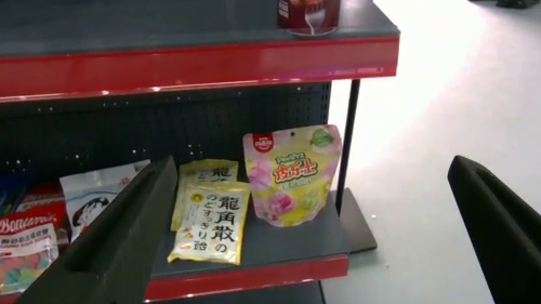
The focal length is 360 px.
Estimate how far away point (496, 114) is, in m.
1.940
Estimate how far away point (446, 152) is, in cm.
170.6
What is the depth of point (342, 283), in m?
1.192
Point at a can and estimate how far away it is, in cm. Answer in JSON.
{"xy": [307, 2], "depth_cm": 34.0}
